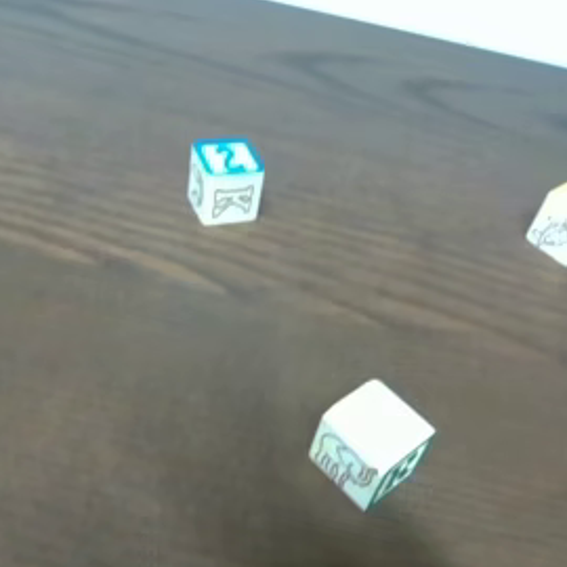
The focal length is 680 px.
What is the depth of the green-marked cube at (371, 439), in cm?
24.8
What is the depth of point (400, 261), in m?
0.350
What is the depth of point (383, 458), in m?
0.231
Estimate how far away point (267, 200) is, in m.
0.366
